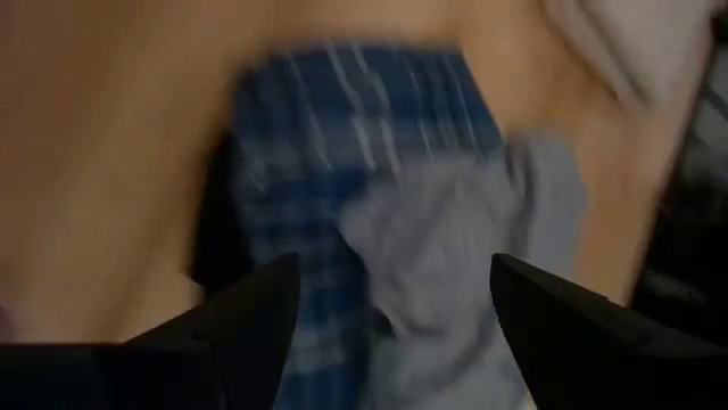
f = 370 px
Relative to the spot at x=341, y=56, the spot at x=627, y=174 is further back by 18.0 cm.
The camera sees the spot at x=46, y=48 at a depth of 23.1 cm.
The distance from the camera to the spot at x=518, y=355 is 9.2 cm.
